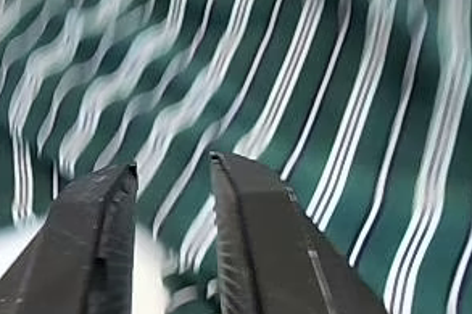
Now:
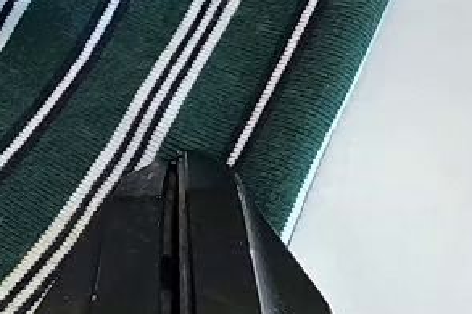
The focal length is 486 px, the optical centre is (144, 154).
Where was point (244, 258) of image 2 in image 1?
on the gripper
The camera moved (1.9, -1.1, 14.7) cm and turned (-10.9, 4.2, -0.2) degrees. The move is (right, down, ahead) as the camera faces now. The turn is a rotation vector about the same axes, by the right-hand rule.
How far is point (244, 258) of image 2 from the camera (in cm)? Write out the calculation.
Match in image 1: it moves with the camera, so can't triangulate
Depth by eye ≈ 6.3 cm
